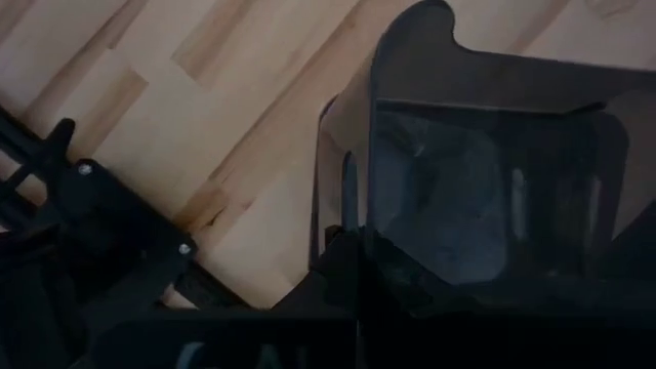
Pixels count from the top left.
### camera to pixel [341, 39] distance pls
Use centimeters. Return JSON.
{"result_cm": 29}

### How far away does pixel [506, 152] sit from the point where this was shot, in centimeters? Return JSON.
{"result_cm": 30}

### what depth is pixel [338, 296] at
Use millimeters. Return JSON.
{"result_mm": 62}

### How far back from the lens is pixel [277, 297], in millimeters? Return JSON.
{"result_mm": 330}

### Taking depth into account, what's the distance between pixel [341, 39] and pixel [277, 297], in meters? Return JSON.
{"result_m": 0.25}

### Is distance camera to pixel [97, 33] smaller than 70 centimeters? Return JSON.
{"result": true}

